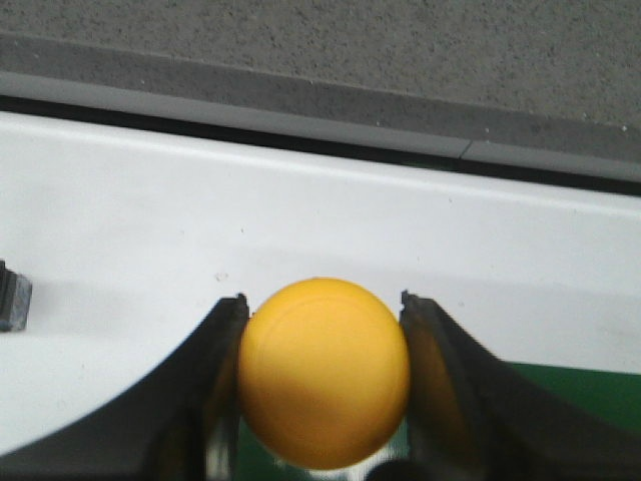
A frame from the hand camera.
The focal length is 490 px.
Operator: What distance is the spot at (307, 120) from the camera at? Report lengths in cm. Number only.
Robot: 37.5
Operator: Are the camera and the spot at (197, 108) separated by more than 60 centimeters?
Robot: nope
Operator: Distance from the spot at (229, 367) to the spot at (307, 120)? Report lengths in cm. Number only.
Robot: 29.3
Operator: From this vantage point, how far off is the spot at (147, 377)? Report lengths in cm. Number only.
Robot: 8.3
Operator: Measure how far the spot at (233, 321) and the spot at (197, 108) are from each other. Report lengths in cm. Number only.
Robot: 29.7
Operator: For this image, determine the depth of the spot at (525, 273). Report lengths in cm. Number only.
Robot: 39.1
